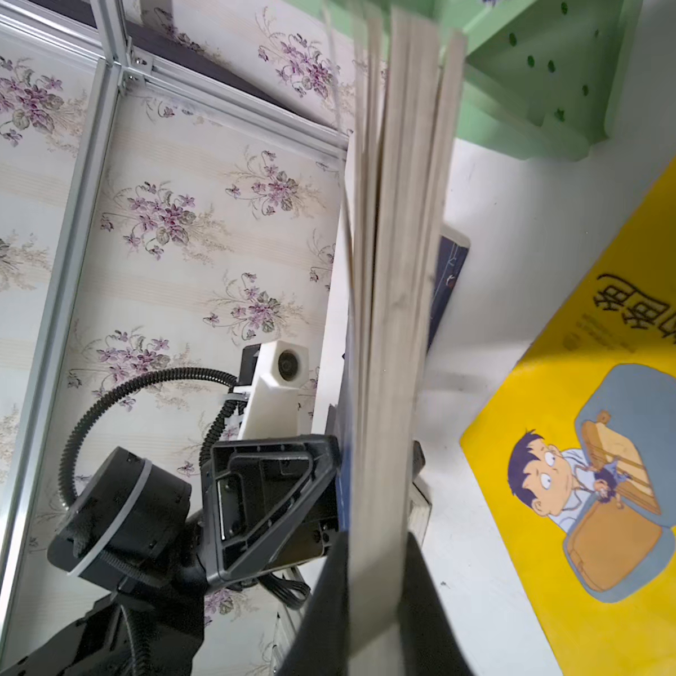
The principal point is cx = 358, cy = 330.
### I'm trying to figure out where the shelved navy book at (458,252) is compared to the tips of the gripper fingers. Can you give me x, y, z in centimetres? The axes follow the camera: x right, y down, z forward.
(7.9, -11.8, 23.7)

